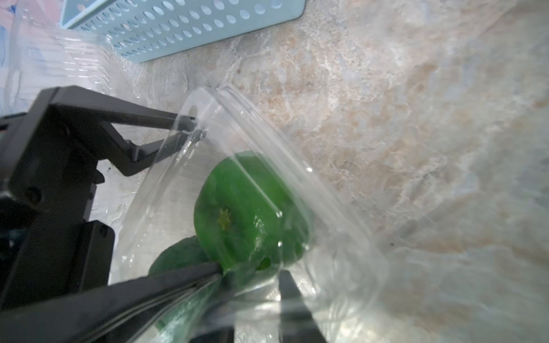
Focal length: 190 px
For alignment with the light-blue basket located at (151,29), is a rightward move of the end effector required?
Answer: nope
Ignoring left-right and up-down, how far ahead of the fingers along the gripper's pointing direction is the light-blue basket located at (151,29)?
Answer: 16.9 centimeters
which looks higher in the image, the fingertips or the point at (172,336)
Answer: the fingertips
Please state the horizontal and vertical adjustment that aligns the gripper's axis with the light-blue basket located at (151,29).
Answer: 11.8 centimeters to the left and 12.1 centimeters up
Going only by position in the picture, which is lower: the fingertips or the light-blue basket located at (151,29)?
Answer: the fingertips
